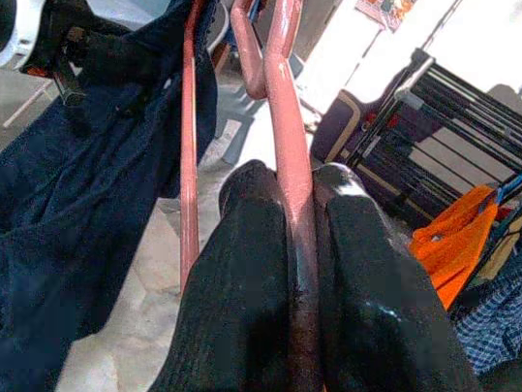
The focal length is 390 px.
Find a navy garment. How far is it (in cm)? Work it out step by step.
Position in the image: (62, 203)
Edge pixels: (13, 142), (148, 216)
Span in pixels = sqrt((148 - 13)^2 + (216 - 142)^2) = 154 px
True span ≈ 12.3 cm
Depth = focal length * true span / span in pixels = 390 * 12.3 / 154 = 31.1 cm
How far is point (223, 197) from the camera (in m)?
0.082
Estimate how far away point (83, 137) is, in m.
0.304
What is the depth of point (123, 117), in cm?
30.6
